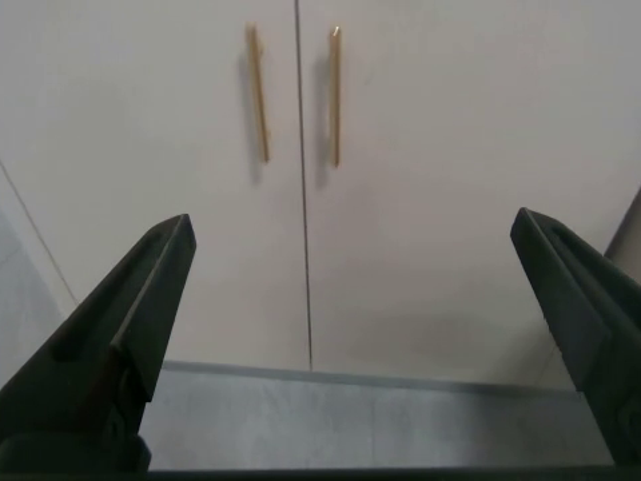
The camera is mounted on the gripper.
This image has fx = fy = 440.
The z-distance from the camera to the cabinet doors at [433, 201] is 20.8 inches.
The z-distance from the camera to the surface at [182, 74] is 17.9 inches.
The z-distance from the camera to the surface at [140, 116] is 19.4 inches.
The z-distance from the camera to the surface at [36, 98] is 19.3 inches.
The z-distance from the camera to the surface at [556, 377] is 28.7 inches.
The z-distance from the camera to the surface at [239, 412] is 32.6 inches.
